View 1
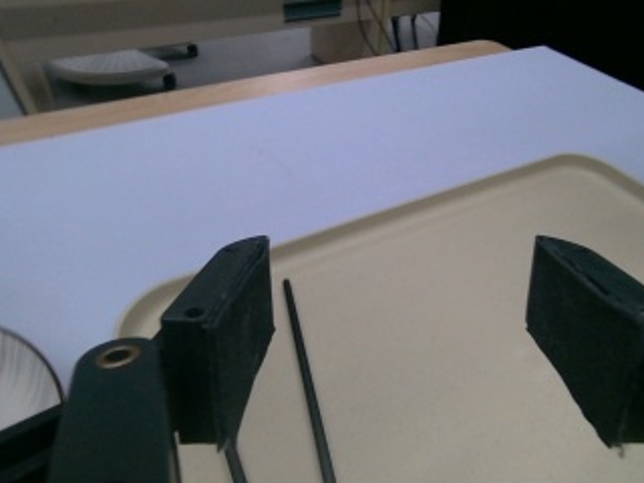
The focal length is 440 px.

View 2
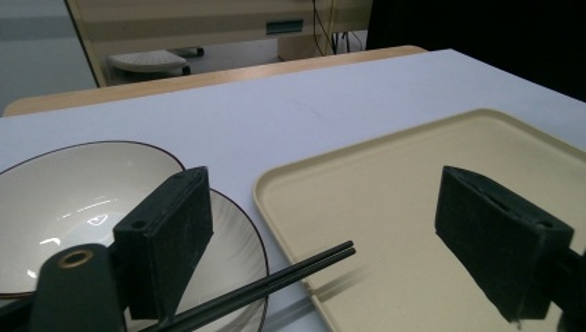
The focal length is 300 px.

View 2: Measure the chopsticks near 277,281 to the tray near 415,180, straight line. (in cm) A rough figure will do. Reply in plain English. roughly 19 centimetres
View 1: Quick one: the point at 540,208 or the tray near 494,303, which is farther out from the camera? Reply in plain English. The point at 540,208.
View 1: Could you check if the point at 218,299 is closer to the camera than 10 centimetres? yes
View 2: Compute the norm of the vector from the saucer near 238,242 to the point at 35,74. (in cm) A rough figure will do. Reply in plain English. Estimated: 135 centimetres.
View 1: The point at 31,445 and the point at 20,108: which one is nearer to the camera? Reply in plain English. The point at 31,445, by the look of it.
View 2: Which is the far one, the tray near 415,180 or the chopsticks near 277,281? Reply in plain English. The tray is deeper.
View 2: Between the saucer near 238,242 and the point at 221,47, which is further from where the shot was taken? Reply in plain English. The point at 221,47, it's more distant.
